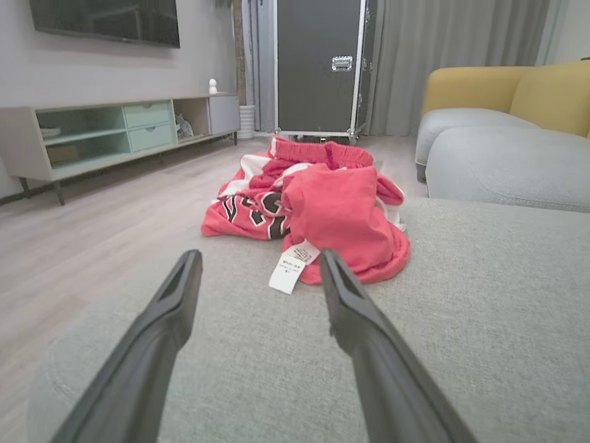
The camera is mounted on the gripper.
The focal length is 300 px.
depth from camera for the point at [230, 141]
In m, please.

3.26

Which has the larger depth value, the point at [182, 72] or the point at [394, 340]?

point at [182, 72]

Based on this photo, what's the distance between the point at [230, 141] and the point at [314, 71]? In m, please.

1.16

